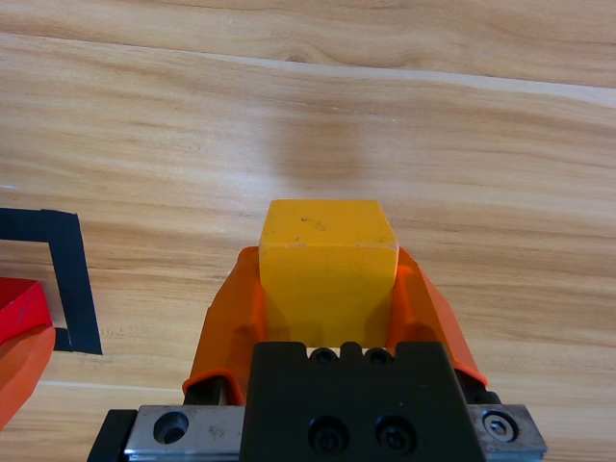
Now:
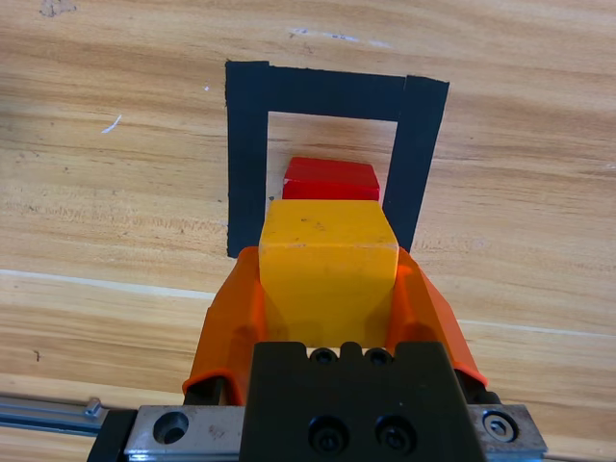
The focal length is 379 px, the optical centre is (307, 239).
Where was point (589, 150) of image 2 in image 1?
[209, 261]
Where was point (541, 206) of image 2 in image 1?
[190, 302]
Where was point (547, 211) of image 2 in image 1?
[197, 305]
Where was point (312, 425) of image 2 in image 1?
on the gripper
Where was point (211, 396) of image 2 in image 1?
on the gripper
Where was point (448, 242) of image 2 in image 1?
[127, 329]
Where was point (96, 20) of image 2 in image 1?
out of view
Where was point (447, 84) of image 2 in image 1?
[75, 215]
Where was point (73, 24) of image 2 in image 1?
out of view
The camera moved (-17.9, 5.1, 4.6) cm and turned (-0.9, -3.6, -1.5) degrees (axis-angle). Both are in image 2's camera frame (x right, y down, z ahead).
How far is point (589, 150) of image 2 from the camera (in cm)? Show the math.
Match in image 1: (209, 261)
Lens distortion: small
Without the rotation = (209, 261) rotated by (0.9, 3.6, 1.5) degrees = (234, 253)
Parallax in x = 234 − 589 = -355 px
Pixels from centre = 234 − 307 = -73 px
Depth = (focal length × move right − pixels from centre × move ahead) / parallax = (379 × (-17.9) − (-73) × 4.6) / (-355) = (-6784.1 − (-335.8)) / (-355) = -6448.3 / (-355) = 18.2 cm
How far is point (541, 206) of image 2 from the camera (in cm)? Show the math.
Match in image 1: (190, 302)
Lens distortion: small
Without the rotation = (190, 302) rotated by (0.9, 3.6, 1.5) degrees = (214, 292)
Parallax in x = 214 − 541 = -327 px
Pixels from centre = 214 − 307 = -93 px
Depth = (focal length × move right − pixels from centre × move ahead) / parallax = (379 × (-17.9) − (-93) × 4.6) / (-327) = (-6784.1 − (-427.8)) / (-327) = -6356.3 / (-327) = 19.4 cm
